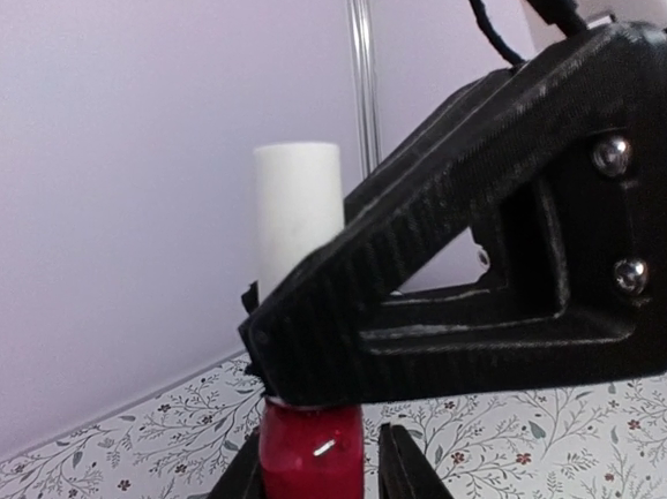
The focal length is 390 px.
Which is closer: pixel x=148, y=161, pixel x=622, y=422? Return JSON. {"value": "pixel x=622, y=422"}
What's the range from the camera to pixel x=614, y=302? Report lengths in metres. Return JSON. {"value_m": 0.058}
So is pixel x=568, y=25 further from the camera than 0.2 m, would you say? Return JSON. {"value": false}
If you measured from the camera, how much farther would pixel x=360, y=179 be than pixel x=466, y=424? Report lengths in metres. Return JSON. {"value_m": 0.379}
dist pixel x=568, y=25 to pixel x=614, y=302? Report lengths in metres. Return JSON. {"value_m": 0.065}
